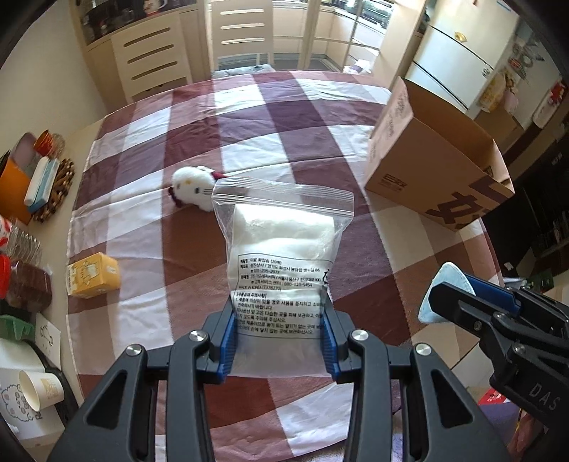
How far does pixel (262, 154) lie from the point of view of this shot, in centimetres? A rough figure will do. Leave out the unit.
35

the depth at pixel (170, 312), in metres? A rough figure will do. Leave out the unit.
0.25

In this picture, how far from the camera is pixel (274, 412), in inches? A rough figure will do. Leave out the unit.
8

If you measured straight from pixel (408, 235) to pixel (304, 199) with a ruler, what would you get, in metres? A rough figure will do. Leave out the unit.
0.28

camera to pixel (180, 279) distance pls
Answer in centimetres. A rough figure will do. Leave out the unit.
27

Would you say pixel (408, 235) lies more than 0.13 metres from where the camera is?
Yes.

